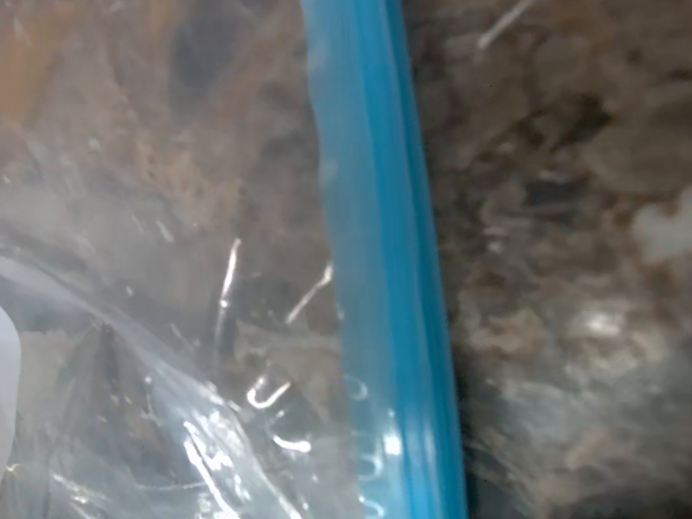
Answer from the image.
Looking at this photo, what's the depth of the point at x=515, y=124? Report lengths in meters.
0.069
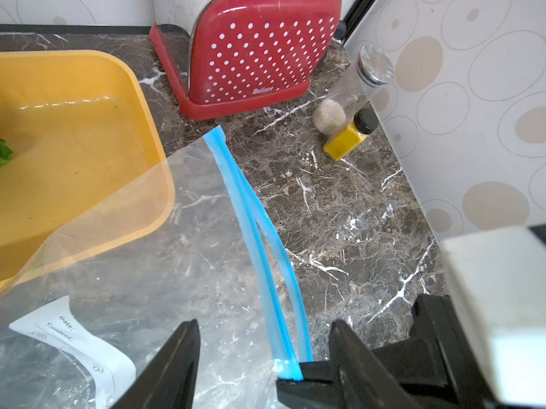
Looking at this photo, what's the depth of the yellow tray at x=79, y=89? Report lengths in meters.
0.319
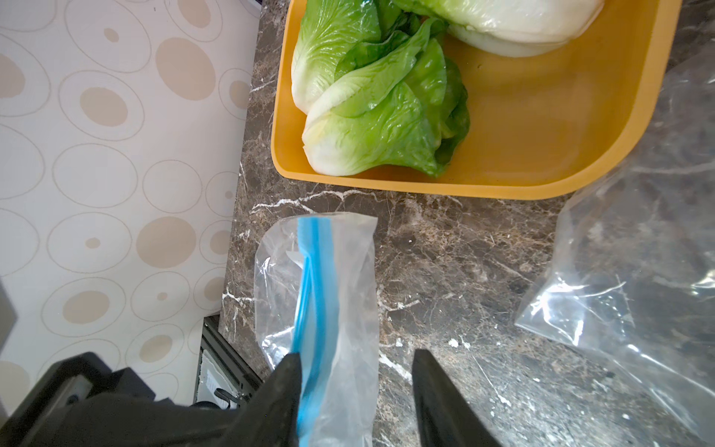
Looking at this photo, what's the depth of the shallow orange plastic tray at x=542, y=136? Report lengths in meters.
0.209
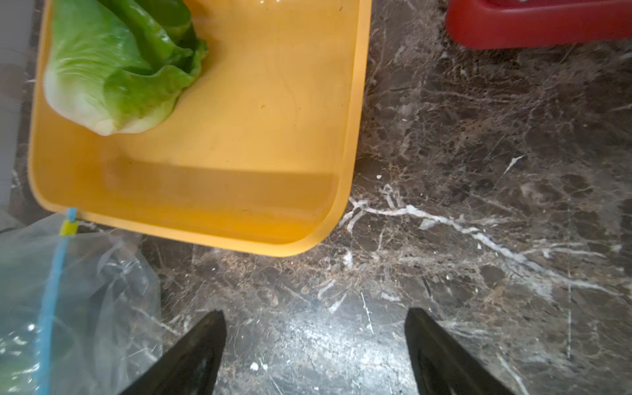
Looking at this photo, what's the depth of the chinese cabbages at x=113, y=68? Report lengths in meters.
0.189
